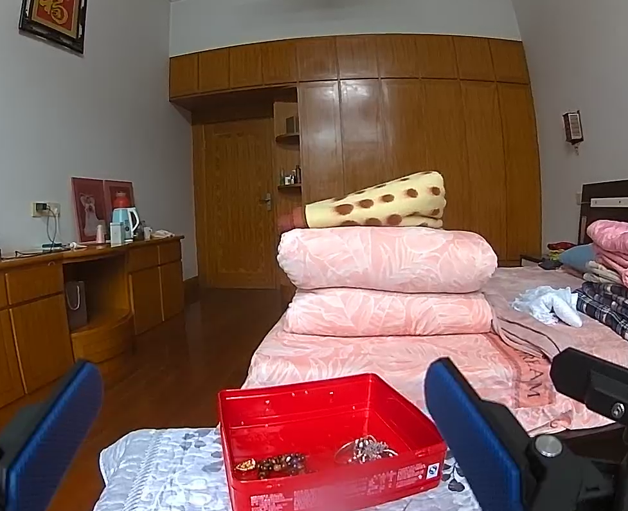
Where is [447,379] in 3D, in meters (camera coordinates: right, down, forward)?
(0.039, 0.035, 0.106)

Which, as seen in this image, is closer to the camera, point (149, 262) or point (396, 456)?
point (396, 456)

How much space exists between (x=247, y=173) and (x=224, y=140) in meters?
0.472

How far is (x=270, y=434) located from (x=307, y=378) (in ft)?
1.306

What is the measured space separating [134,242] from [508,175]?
317.9 cm

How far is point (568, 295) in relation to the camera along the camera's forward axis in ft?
4.159

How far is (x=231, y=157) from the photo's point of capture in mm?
4166

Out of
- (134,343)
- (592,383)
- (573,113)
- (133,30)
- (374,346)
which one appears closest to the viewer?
(592,383)

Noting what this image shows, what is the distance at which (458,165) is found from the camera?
3.386m

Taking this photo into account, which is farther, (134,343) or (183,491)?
(134,343)

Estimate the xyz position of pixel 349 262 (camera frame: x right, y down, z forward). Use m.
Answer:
(0.099, 0.019, 1.101)

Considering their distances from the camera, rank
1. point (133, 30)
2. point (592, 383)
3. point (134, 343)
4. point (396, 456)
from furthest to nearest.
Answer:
point (133, 30), point (134, 343), point (396, 456), point (592, 383)

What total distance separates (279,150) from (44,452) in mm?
3977

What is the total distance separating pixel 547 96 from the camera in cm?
291.5

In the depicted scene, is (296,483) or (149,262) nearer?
(296,483)

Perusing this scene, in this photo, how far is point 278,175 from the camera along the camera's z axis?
3.943 m

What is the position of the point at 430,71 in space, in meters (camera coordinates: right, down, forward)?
(1.135, -1.694, 3.315)

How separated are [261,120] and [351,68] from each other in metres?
1.186

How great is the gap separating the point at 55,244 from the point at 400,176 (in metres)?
2.819

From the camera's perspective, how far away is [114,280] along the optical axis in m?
2.207

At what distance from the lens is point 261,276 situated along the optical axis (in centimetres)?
419.3

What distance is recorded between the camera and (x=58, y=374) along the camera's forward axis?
1534 millimetres

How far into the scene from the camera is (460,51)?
10.695ft
